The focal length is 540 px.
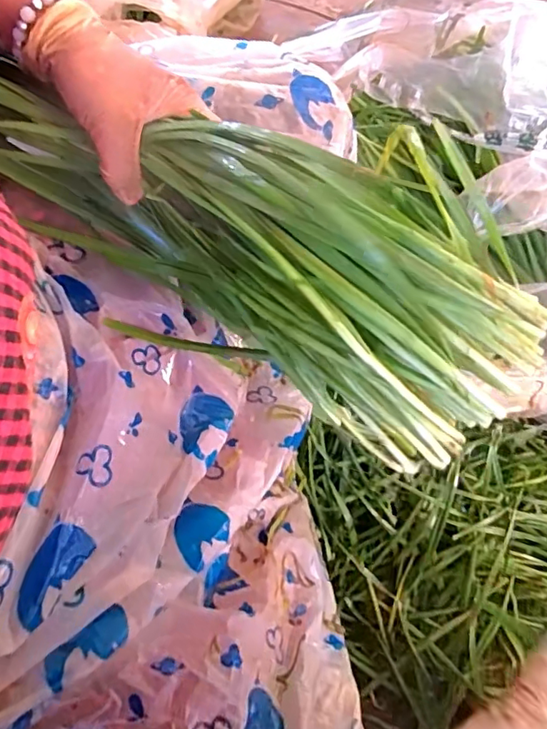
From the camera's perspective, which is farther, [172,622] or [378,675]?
[378,675]

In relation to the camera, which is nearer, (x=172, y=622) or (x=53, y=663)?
(x=53, y=663)

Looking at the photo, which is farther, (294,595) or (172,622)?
(294,595)

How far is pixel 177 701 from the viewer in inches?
14.11

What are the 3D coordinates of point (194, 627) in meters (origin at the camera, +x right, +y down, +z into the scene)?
(-0.053, 0.162, 0.377)

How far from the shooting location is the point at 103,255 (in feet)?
1.192

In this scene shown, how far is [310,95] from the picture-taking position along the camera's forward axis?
42.7 centimetres

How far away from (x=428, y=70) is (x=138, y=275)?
0.441 meters

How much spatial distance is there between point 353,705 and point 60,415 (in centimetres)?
30.8

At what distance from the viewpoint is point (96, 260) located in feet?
1.185

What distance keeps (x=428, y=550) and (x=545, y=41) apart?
0.608 meters

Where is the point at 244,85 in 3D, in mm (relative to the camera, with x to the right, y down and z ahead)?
(-24, -229, 403)

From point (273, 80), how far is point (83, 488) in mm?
342

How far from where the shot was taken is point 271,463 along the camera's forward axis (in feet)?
1.525

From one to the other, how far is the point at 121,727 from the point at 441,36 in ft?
2.314

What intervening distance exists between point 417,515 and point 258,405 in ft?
0.975

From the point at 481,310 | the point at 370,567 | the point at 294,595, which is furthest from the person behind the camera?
the point at 370,567

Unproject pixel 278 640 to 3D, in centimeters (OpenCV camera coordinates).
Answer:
(0.1, 19.3, 43.5)

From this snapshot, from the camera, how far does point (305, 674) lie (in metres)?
0.429

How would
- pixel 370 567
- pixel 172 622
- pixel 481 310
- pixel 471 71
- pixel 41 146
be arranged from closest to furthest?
pixel 481 310
pixel 41 146
pixel 172 622
pixel 471 71
pixel 370 567

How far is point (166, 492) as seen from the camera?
375mm

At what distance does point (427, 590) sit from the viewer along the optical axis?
752mm

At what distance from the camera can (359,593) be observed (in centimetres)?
74.0
